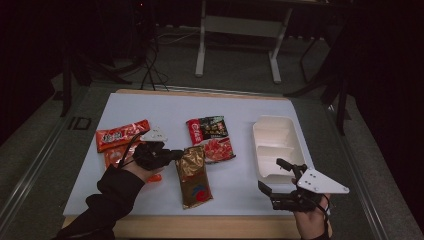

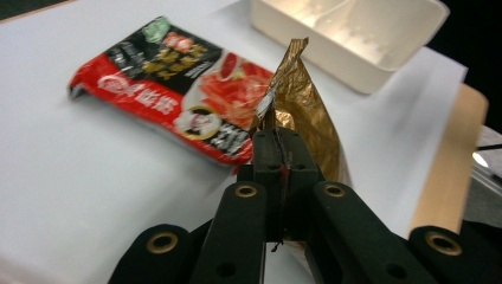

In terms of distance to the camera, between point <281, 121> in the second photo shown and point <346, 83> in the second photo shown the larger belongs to point <346, 83> in the second photo shown.
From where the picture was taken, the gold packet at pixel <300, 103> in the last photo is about 14.7 centimeters away.
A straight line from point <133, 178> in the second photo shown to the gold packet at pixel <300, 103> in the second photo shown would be 16.6 centimeters long.
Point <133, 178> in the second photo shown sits 22.9 centimeters from the camera.
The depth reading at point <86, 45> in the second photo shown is 31.1 centimeters.
